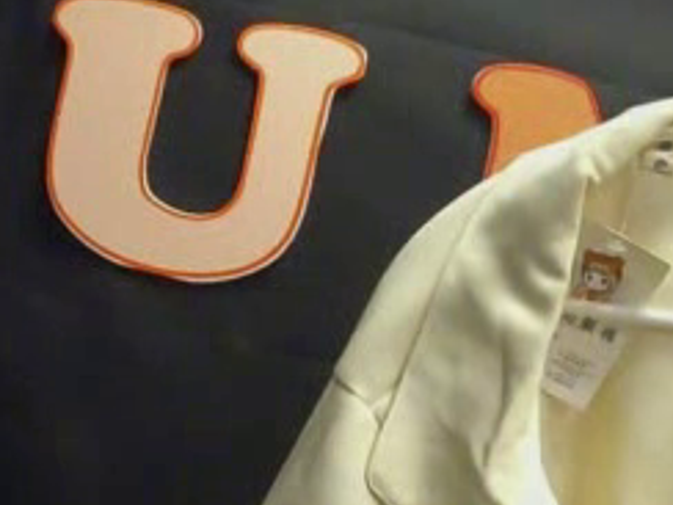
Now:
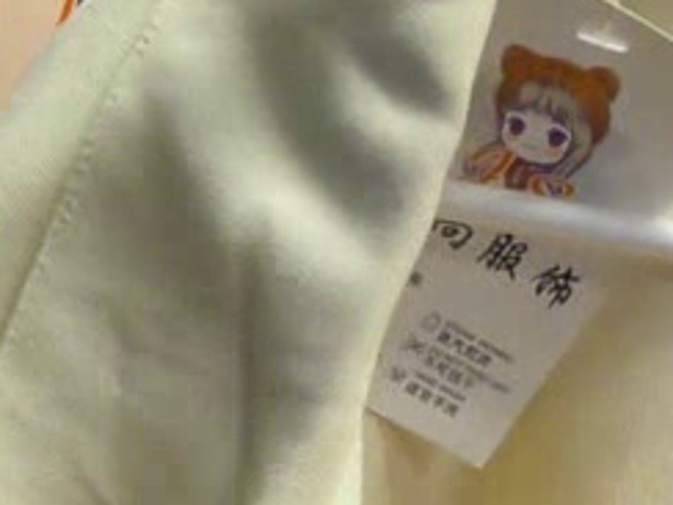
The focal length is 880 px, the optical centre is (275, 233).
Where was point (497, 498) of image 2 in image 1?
[595, 432]
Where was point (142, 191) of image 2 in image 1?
[455, 314]
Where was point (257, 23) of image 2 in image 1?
[493, 252]
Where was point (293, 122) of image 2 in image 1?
[509, 288]
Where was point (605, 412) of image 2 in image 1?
[635, 391]
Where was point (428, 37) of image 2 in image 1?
[553, 257]
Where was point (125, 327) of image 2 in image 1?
[451, 363]
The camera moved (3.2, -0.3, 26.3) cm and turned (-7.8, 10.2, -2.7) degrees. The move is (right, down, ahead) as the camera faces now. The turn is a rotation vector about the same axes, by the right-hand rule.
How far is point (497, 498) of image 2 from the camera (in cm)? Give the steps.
In image 1: (595, 432)
Lens distortion: too large to triangulate
Depth by eye ≈ 17.0 cm
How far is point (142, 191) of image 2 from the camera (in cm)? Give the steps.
In image 1: (455, 314)
Lens distortion: too large to triangulate
Depth by eye ≈ 14.5 cm
